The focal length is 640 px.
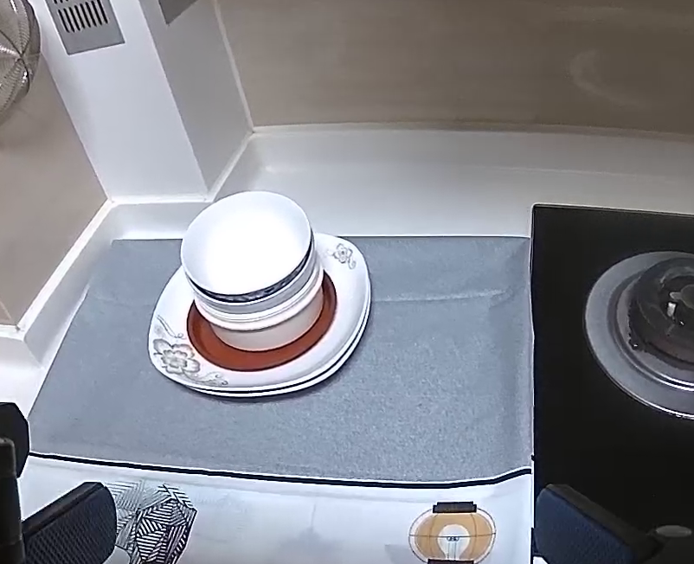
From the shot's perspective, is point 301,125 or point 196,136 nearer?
point 196,136

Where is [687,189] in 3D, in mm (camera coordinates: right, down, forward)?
(417, -122, 709)

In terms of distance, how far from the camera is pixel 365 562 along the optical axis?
45.5 centimetres

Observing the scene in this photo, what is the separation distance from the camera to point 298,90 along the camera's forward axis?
2.641 ft

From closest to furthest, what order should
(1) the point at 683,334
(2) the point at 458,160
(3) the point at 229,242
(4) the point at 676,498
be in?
(4) the point at 676,498 → (1) the point at 683,334 → (3) the point at 229,242 → (2) the point at 458,160

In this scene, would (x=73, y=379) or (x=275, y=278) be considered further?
(x=73, y=379)

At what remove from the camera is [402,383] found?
57.4 cm

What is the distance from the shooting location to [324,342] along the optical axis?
0.60 m

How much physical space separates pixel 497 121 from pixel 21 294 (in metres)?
0.60

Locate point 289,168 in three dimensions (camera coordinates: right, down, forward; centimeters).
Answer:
(-7.8, -15.6, 86.7)

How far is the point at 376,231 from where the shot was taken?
74.1 centimetres

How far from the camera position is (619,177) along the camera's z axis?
2.439 feet

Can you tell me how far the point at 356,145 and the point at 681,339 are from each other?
18.84 inches

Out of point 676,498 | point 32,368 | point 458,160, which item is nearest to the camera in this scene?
point 676,498

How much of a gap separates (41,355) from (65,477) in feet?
0.59

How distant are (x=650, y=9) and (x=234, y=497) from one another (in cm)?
65.4

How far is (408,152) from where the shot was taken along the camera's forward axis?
2.668ft

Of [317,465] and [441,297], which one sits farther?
[441,297]

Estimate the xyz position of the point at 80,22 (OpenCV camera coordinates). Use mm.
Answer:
(-286, -288, 617)

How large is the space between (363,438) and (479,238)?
270 millimetres

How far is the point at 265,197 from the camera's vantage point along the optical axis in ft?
2.01

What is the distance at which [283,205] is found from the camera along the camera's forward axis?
0.61 m

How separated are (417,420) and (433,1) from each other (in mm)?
460
